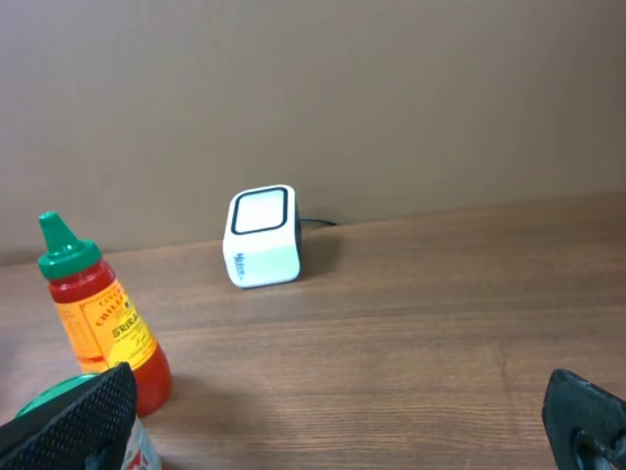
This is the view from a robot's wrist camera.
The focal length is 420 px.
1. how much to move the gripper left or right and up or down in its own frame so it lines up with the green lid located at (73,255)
To center the green lid located at (73,255) on the tool axis, the gripper moves 193 mm to the left and 68 mm down.
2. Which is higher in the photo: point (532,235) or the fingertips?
In the photo, point (532,235) appears higher than the fingertips.
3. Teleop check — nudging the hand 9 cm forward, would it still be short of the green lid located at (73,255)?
yes
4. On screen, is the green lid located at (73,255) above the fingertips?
Yes.
